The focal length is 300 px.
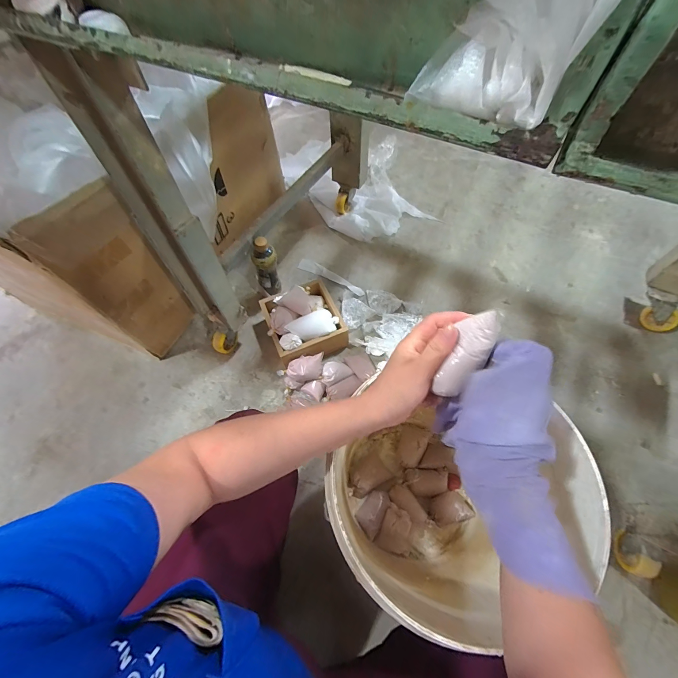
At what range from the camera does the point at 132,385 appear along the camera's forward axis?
0.77m

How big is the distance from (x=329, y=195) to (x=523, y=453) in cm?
102.4

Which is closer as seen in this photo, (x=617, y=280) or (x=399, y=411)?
(x=399, y=411)

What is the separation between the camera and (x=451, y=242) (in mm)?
995

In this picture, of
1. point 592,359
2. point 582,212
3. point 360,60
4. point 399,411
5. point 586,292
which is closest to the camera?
point 360,60

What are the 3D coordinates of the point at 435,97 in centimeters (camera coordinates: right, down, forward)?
(5.5, -13.8, 17.1)

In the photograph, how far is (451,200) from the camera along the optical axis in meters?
1.10

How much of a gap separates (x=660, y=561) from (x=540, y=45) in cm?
80.0

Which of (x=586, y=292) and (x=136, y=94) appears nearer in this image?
(x=136, y=94)

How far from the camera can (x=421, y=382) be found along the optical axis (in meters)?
0.28

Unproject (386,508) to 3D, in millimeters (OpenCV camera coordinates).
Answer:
(95, 340, 600)

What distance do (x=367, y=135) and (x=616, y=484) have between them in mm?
1062

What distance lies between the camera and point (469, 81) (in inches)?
6.11

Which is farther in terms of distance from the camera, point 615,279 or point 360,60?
point 615,279

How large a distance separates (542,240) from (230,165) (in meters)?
0.98

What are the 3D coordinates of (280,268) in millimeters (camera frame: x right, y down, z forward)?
(-188, -227, 969)

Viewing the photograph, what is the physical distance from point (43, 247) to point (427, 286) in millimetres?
871

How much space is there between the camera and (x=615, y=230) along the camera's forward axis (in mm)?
991

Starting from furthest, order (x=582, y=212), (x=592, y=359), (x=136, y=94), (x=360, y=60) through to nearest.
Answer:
1. (x=582, y=212)
2. (x=592, y=359)
3. (x=136, y=94)
4. (x=360, y=60)

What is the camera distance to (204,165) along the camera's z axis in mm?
609

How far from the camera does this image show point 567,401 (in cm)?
72.0

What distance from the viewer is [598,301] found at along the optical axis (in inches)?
33.56

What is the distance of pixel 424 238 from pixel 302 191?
43.5cm
